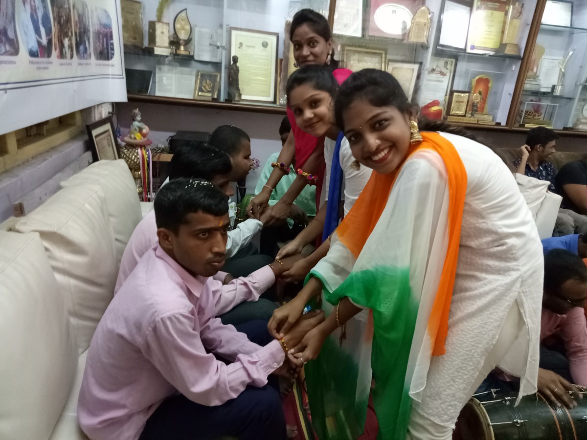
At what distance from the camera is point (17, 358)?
0.78 metres

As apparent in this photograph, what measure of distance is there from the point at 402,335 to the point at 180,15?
268 cm

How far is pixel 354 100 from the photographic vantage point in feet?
2.93

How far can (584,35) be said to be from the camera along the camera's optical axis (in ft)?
11.0

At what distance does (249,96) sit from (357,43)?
3.02 ft

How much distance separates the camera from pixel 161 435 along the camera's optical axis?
0.97m

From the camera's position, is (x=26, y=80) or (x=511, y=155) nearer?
(x=26, y=80)

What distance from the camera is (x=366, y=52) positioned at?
119 inches

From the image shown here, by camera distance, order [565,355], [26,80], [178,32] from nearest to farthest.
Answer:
[26,80]
[565,355]
[178,32]

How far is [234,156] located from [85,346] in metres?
0.96

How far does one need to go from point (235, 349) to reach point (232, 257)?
2.36ft

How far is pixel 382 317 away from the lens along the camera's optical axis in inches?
36.7

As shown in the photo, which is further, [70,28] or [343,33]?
[343,33]

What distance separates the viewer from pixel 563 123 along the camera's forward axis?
356 cm

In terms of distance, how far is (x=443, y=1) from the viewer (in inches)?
118

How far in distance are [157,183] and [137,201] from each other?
90 cm

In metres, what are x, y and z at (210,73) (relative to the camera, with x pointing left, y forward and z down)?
(0.61, 2.88, -1.07)

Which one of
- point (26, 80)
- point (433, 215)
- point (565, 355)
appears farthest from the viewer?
point (565, 355)

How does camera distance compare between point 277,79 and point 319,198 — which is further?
point 277,79

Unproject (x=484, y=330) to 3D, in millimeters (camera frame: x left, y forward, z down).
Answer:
(-456, 945, 264)

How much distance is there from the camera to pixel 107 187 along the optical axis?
155cm

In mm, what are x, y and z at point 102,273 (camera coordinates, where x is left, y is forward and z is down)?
(621, 1283, 174)

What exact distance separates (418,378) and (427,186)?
0.46m
